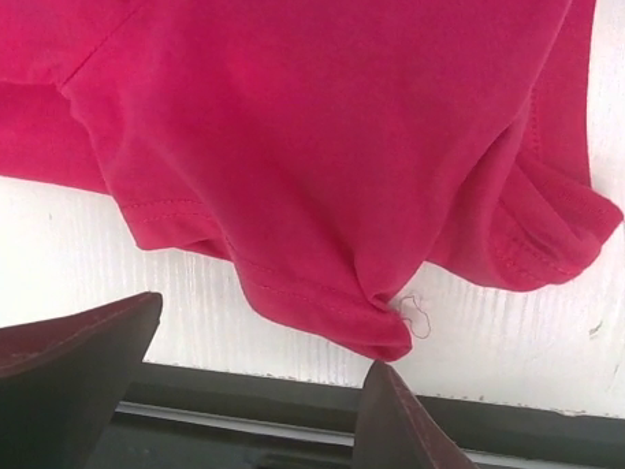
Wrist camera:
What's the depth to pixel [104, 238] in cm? 23.9 cm.
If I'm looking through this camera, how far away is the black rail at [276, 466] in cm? 27.1 cm.
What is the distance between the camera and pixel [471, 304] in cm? 23.5 cm.
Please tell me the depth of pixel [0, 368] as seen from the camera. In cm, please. 7.8 cm.
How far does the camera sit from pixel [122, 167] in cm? 21.6 cm.
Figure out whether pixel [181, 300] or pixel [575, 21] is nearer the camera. Pixel [575, 21].
